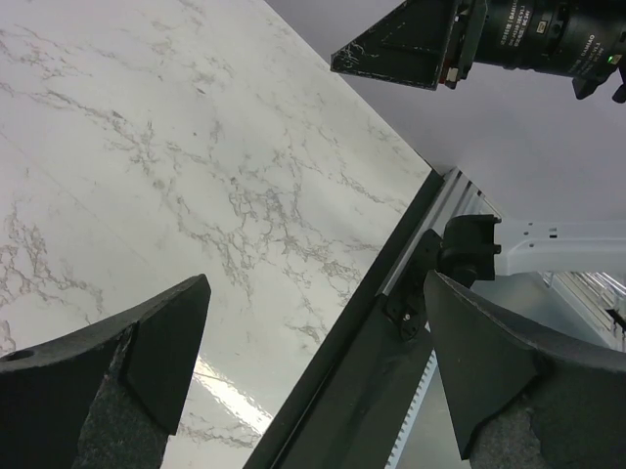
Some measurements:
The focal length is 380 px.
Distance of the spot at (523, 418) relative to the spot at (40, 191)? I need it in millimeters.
468mm
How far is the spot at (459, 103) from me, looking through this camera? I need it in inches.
28.3in
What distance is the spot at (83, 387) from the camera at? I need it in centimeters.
7.1cm
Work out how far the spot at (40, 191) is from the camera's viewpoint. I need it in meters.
0.396m
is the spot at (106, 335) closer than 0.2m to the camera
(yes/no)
yes
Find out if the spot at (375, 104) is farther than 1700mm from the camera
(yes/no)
no
